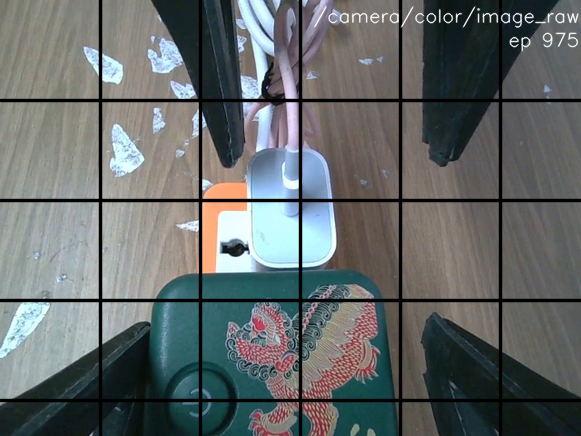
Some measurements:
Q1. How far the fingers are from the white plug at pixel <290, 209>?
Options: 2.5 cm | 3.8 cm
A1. 3.8 cm

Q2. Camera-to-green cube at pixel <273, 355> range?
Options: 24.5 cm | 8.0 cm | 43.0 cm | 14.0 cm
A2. 8.0 cm

